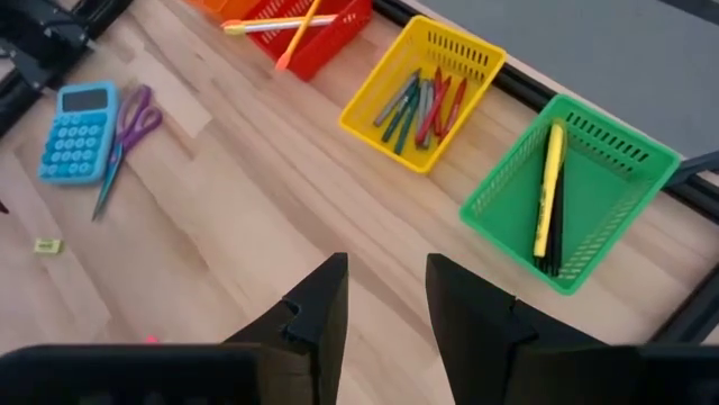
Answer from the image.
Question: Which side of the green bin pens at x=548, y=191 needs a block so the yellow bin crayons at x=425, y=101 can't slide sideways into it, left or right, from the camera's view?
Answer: Left

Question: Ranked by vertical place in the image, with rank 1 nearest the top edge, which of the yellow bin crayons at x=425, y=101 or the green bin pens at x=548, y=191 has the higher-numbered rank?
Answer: The green bin pens

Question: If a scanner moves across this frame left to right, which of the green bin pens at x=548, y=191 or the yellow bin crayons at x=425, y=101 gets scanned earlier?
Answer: The yellow bin crayons

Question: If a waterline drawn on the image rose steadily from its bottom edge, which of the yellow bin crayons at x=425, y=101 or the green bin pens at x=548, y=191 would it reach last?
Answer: The yellow bin crayons

